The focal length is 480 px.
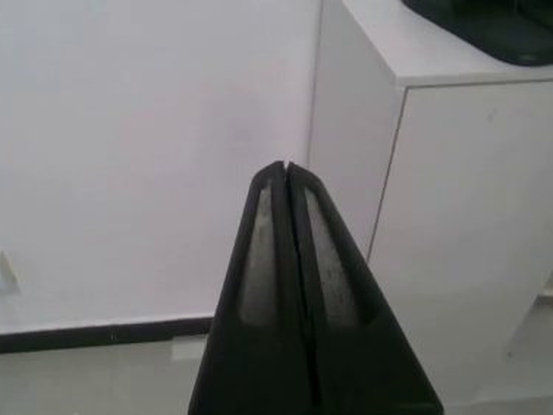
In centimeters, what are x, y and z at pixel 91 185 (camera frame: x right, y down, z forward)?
(-24.7, -2.9, 62.7)

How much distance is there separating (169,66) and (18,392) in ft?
2.106

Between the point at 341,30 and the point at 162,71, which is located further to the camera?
the point at 162,71

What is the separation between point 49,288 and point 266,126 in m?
0.447

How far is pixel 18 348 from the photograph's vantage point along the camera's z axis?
836mm

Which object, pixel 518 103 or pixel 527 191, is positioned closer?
pixel 518 103

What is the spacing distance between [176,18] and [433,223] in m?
0.330

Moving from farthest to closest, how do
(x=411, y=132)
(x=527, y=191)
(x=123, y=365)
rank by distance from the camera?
1. (x=123, y=365)
2. (x=527, y=191)
3. (x=411, y=132)

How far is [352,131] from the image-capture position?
0.436 m

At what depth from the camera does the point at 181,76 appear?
544mm

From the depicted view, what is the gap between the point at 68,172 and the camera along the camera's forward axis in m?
0.606

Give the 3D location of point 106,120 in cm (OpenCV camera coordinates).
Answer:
(-20.6, -10.4, 56.6)

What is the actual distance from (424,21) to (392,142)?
12.0 cm

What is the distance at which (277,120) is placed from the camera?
603mm

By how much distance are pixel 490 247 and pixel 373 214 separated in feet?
0.441

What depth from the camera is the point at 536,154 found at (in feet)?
1.267

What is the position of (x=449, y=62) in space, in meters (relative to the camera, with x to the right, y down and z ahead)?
(0.118, -0.100, 0.335)

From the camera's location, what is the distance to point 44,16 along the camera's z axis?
47.5cm

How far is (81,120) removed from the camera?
560 millimetres

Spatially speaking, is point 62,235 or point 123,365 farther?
point 123,365

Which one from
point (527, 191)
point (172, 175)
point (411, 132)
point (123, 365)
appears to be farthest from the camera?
point (123, 365)

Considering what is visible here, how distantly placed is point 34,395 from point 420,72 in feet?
2.678

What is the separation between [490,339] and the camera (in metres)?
0.593
